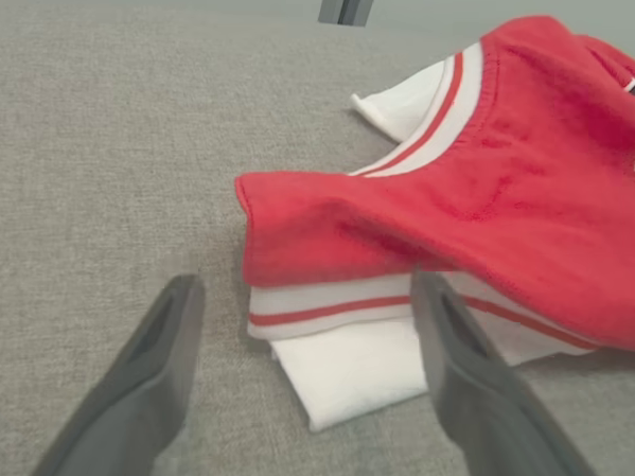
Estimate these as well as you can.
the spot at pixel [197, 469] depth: 4.9 in
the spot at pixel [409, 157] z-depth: 7.3 in
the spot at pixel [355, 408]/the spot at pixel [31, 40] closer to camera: The spot at pixel [355, 408]
